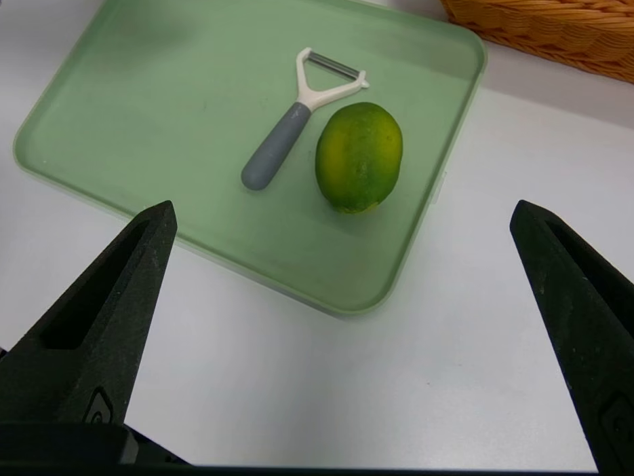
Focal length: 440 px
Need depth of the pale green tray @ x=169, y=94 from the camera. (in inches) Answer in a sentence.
The pale green tray @ x=169, y=94 sits 16.4 inches from the camera.

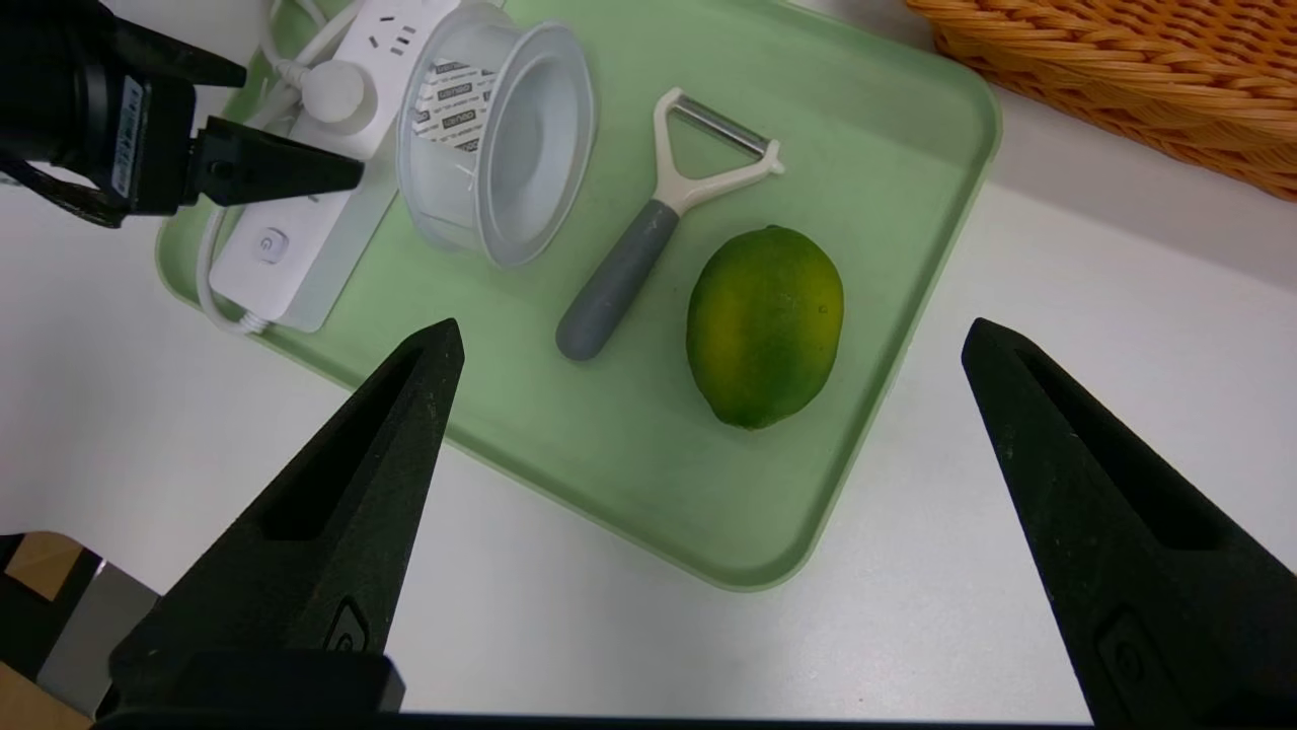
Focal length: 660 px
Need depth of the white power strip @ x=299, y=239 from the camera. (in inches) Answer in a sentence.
The white power strip @ x=299, y=239 sits 12.6 inches from the camera.

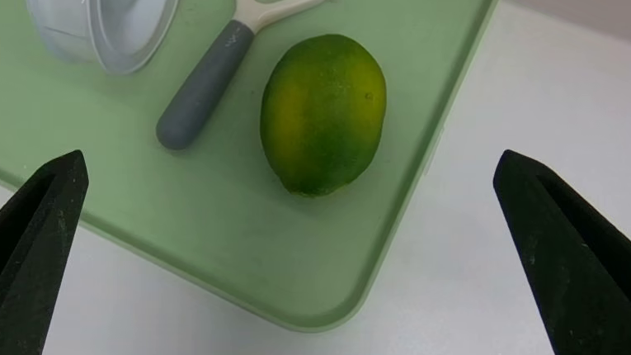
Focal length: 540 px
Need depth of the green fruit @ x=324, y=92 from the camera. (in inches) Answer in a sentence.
The green fruit @ x=324, y=92 sits 10.0 inches from the camera.

